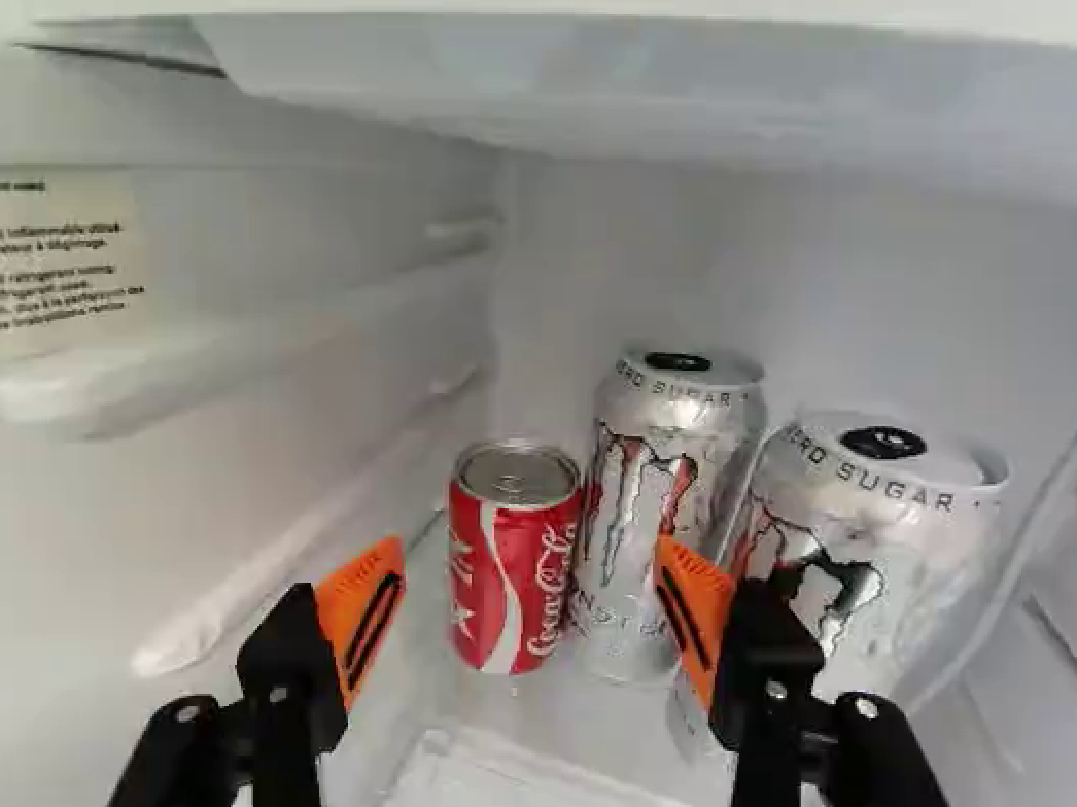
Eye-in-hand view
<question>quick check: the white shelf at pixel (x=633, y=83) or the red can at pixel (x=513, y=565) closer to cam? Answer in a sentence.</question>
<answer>In this photo, of the white shelf at pixel (x=633, y=83) and the red can at pixel (x=513, y=565), the one closer to the camera is the white shelf.</answer>
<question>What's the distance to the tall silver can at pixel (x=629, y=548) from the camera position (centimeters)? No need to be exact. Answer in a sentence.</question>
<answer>The tall silver can at pixel (x=629, y=548) has a depth from the camera of 19 cm.</answer>
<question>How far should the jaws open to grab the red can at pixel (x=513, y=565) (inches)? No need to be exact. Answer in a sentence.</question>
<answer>A gripper closing on the red can at pixel (x=513, y=565) needs an opening of about 2 in.</answer>
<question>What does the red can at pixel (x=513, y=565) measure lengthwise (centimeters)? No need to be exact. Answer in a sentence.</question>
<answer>The overall length of the red can at pixel (x=513, y=565) works out to 11 cm.</answer>
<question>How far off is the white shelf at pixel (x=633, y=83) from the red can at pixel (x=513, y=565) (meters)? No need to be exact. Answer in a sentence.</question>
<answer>distance from the red can at pixel (x=513, y=565) to the white shelf at pixel (x=633, y=83) is roughly 0.16 m</answer>
